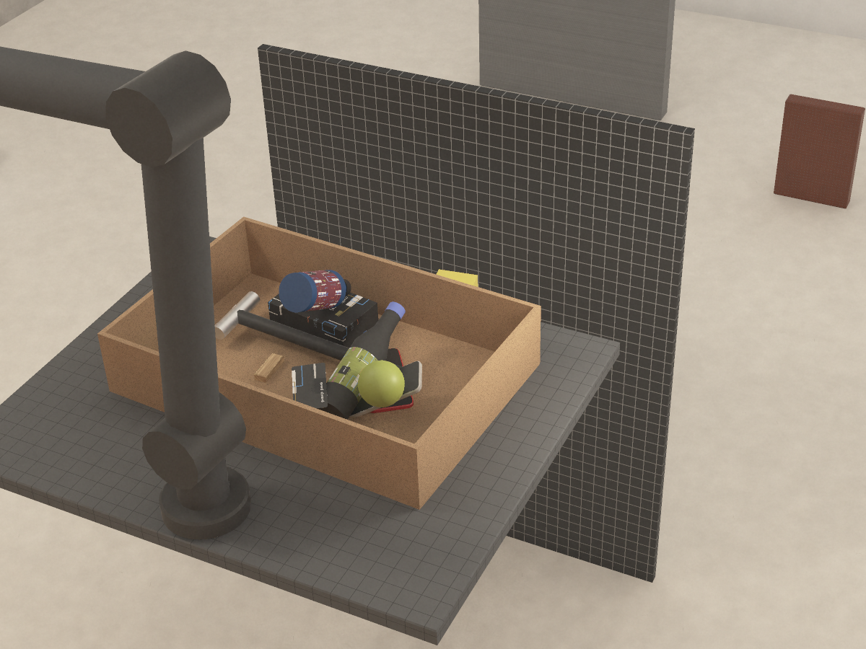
dist the bottle at (313, 290) to the hammer at (274, 329) - 0.5 feet.
camera depth of the bottle at (313, 290) - 7.7 feet.
measured depth of the spot at (498, 334) - 7.9 feet.
distance camera to the block at (268, 368) - 7.8 feet.
Euclidean distance the spot at (498, 334) to the spot at (186, 280) - 2.4 feet.
